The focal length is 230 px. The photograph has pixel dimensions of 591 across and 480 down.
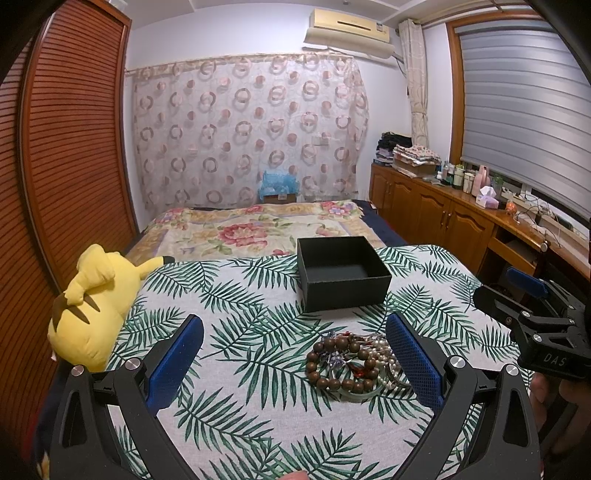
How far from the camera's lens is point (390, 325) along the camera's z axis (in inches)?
4.17

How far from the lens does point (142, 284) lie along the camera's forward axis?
1.190ft

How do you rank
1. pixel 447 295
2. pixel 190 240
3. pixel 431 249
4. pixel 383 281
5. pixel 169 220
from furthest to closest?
pixel 169 220
pixel 190 240
pixel 431 249
pixel 447 295
pixel 383 281

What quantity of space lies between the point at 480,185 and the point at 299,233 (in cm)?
130.2

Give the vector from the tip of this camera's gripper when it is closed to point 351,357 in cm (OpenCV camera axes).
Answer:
(6.6, 9.1, 11.1)

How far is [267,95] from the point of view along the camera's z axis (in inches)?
67.36

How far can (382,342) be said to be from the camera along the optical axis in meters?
0.269

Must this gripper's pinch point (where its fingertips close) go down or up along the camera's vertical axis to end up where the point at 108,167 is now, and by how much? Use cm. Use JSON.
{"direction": "up", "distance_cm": 46.8}

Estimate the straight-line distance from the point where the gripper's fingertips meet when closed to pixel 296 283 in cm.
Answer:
25.7

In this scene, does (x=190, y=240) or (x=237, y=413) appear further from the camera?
(x=190, y=240)

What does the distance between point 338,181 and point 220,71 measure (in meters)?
1.608

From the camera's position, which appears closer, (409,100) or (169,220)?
(169,220)

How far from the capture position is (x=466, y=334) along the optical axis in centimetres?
26.6

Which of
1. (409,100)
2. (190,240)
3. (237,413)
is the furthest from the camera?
(409,100)

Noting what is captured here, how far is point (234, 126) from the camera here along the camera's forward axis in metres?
1.796

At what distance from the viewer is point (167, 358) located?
0.071 m

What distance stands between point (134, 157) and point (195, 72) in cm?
100.4

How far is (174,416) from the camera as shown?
17.5cm

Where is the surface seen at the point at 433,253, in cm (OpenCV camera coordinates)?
(33.2, 0.5, 47.3)

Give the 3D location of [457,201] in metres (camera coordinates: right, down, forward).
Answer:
(1.055, -0.329, 1.182)

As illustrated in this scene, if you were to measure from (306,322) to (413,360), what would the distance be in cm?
24.4

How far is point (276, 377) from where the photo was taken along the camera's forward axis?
236mm

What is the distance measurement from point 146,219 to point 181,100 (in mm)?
1268

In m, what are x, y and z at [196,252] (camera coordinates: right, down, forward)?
(-0.471, 0.006, 1.012)

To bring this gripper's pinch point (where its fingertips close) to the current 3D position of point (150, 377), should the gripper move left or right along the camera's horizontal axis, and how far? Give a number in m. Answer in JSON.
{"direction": "left", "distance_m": 0.051}

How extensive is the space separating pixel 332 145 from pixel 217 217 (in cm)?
134.8

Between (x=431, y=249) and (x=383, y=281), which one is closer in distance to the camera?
(x=383, y=281)
